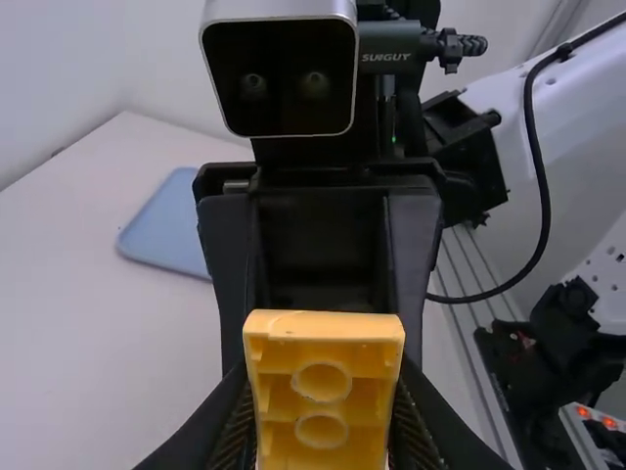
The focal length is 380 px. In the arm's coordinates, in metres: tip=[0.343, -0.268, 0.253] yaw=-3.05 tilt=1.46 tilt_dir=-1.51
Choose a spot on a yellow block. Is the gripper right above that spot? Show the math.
Yellow block: pixel (325, 367)
Where the gripper would land: (323, 377)
Offset right in the image ≈ -0.004 m
Offset up in the image ≈ -0.009 m (measured parallel to the ground, though from here the point appears above the landing spot)
Image right, in the arm's axes = (cos(yaw), sin(yaw)) = (cos(-3.05), sin(-3.05)) = (-0.996, -0.091)
Image up, in the arm's axes = (-sin(yaw), cos(yaw)) = (0.091, -0.996)
Move = offset right · image right + offset up · image up = -0.004 · (-0.996, -0.091) + (-0.009) · (0.091, -0.996) = (0.003, 0.009) m
Target = tip + move = (0.343, -0.268) + (0.003, 0.009) = (0.346, -0.259) m
Distance to move = √(0.003² + 0.009²) = 0.009 m
Lined up (within 0.02 m)? 0.009 < 0.02, so yes
